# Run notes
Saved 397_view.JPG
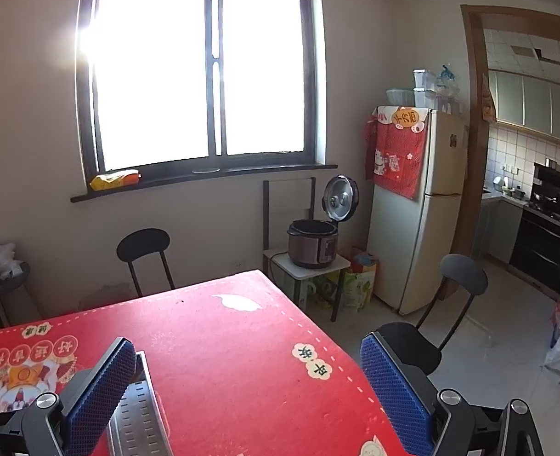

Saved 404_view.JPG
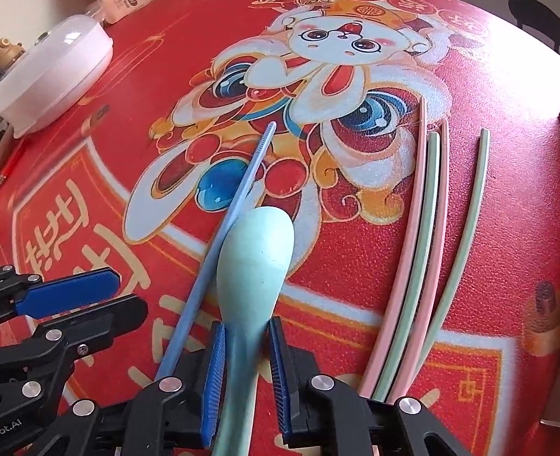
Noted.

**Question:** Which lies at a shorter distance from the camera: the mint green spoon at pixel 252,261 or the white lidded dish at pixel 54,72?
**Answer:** the mint green spoon

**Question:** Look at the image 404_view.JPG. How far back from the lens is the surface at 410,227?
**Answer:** 0.13 m

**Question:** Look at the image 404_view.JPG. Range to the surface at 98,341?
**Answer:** 0.09 m

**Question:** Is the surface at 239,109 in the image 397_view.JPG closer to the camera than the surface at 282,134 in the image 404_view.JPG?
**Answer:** nope

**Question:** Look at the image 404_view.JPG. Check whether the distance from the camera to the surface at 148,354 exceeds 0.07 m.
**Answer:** yep

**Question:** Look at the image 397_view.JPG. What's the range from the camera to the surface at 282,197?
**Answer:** 1.74 m

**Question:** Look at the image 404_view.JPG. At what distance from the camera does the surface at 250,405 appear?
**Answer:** 0.11 m

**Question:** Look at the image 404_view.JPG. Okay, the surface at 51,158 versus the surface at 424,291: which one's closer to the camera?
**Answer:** the surface at 424,291

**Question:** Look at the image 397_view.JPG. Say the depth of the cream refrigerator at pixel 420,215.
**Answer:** 1.60 m

